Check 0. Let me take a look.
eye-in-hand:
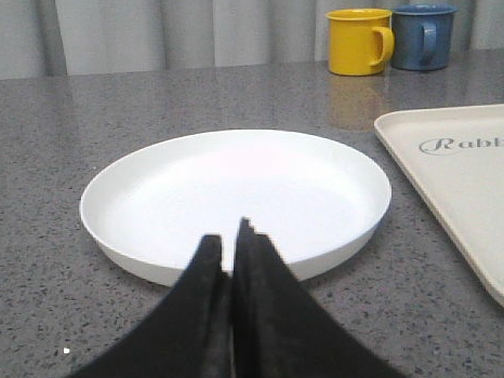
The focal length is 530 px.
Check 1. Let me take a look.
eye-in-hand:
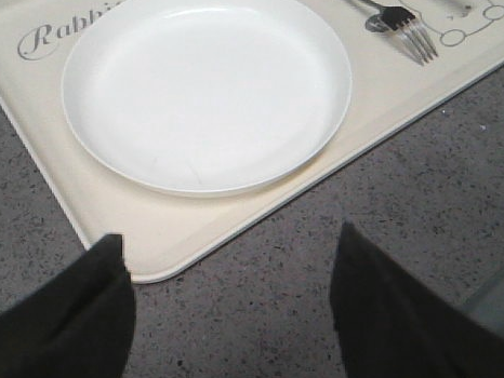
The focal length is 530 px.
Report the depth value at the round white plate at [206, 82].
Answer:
35.1 cm
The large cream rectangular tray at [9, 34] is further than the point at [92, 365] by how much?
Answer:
28.6 cm
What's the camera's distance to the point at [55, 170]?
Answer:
31.4 cm
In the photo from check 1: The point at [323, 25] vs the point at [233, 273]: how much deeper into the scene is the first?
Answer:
7.2 cm
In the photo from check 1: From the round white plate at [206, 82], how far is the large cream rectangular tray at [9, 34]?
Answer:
15.5 cm
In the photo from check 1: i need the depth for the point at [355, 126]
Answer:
33.5 cm
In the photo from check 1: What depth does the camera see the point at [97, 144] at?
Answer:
31.8 cm
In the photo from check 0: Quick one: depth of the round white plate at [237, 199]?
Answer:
35.1 cm
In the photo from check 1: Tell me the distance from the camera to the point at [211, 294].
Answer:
27.8 cm
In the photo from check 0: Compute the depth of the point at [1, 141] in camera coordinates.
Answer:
47.8 cm
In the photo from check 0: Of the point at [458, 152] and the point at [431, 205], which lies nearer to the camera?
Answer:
the point at [431, 205]
